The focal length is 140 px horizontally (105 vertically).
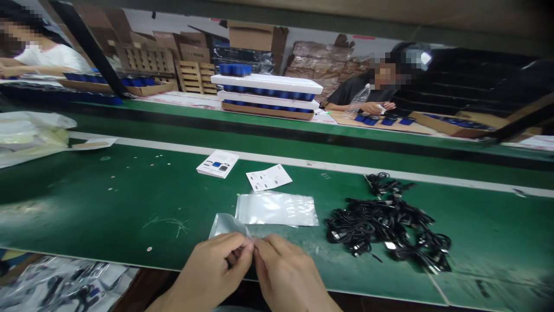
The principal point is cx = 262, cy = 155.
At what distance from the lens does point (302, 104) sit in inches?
27.78

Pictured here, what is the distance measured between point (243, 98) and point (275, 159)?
20.16 inches

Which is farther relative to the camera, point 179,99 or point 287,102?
point 179,99

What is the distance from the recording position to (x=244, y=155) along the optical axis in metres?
0.412

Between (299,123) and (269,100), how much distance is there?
22.3 cm

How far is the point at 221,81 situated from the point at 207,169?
58.1 centimetres

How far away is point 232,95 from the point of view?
2.298 feet

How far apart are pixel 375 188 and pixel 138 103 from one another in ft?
3.630

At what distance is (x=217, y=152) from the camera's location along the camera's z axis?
0.396m

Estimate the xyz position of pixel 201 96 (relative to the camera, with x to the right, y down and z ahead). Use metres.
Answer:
(-0.413, -0.533, 0.925)

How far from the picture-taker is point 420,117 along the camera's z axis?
93.6cm

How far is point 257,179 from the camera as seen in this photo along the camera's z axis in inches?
13.71

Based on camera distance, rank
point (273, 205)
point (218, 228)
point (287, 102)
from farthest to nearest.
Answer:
point (287, 102) > point (273, 205) > point (218, 228)

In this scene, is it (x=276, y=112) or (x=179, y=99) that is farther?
(x=179, y=99)

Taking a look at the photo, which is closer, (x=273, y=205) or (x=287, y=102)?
(x=273, y=205)

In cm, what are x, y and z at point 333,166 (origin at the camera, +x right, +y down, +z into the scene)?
(22.6, 4.3, 42.7)

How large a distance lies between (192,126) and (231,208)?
52.7 centimetres

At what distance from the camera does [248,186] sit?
32.8 cm

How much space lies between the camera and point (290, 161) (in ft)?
1.375

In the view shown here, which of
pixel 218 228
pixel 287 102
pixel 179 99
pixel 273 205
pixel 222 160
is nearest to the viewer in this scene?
pixel 218 228

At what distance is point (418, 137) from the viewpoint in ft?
2.294

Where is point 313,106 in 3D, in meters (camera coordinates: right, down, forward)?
(0.274, -0.345, 0.714)

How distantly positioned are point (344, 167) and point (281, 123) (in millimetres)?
400
